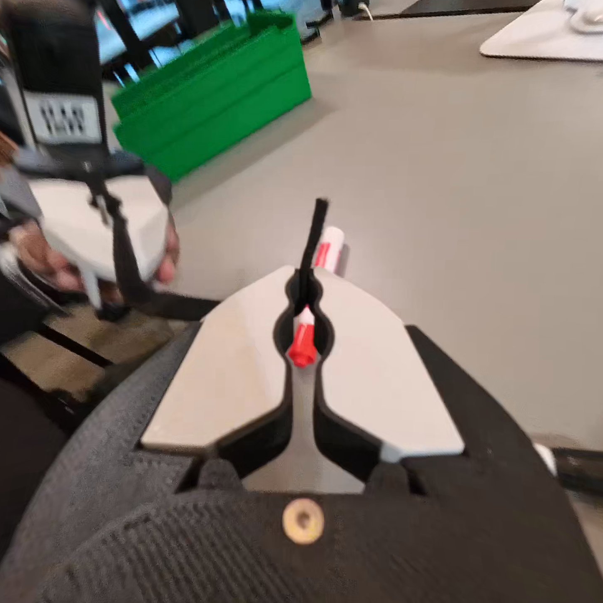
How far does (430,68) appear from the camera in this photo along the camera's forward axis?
0.419 m

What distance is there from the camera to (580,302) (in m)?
0.189

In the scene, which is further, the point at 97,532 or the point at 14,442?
the point at 14,442

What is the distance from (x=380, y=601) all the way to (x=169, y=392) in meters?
0.054

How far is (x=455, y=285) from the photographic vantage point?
8.88 inches

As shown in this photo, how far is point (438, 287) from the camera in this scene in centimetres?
22.9

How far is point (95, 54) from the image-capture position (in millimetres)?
201

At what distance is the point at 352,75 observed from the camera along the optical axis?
1.629 ft

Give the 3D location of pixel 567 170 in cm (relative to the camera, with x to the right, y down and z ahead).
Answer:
(20.1, -10.0, 24.6)

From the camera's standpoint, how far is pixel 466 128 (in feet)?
1.050

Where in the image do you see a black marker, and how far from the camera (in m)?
(594, 471), 0.135 m

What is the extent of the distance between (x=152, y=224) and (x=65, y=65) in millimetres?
118

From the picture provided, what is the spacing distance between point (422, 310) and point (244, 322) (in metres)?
0.160

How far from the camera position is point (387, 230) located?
280mm

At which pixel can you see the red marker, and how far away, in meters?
(332, 247), 0.271 meters

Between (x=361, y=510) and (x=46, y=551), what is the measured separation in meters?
0.047

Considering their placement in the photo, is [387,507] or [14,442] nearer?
[387,507]

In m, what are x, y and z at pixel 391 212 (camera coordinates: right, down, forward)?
(0.080, -0.079, 0.290)
